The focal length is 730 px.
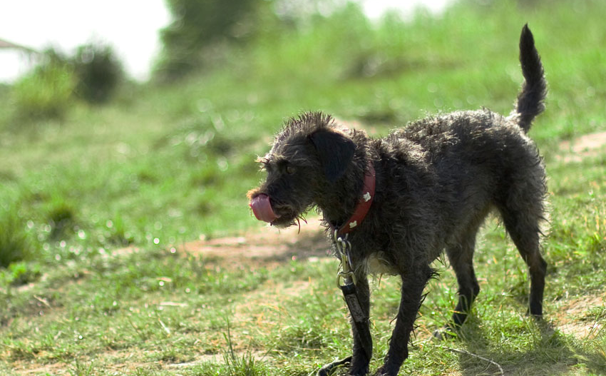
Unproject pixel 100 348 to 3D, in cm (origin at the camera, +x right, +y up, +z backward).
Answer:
(-153, -121, -552)

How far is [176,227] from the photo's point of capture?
333 inches

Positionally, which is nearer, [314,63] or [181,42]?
[314,63]

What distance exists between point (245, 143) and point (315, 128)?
23.5 feet

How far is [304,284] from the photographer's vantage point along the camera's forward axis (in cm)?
635

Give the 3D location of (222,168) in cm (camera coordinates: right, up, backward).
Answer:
(-115, 29, -1053)

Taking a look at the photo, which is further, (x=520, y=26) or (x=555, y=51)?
(x=520, y=26)

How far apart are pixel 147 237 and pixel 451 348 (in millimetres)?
4222

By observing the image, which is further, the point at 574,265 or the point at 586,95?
the point at 586,95

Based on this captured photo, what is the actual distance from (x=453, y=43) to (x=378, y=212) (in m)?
11.9

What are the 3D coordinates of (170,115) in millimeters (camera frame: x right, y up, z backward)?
(-2780, 1528, -15422)

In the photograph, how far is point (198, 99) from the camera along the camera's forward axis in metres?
16.3

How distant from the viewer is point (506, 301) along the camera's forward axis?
17.5 ft

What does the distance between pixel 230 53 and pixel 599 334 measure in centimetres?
1968

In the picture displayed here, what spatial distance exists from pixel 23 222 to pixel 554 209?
5.99m

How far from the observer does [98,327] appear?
5901mm

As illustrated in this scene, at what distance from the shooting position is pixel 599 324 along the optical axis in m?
4.60

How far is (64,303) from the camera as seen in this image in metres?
6.56

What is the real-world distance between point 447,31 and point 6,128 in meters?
9.65

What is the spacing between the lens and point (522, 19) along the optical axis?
15.7m

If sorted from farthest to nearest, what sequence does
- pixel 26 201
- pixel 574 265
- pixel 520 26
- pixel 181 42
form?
pixel 181 42
pixel 520 26
pixel 26 201
pixel 574 265

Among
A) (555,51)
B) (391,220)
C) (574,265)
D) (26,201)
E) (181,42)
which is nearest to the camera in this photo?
(391,220)

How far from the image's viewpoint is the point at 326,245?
7229 mm
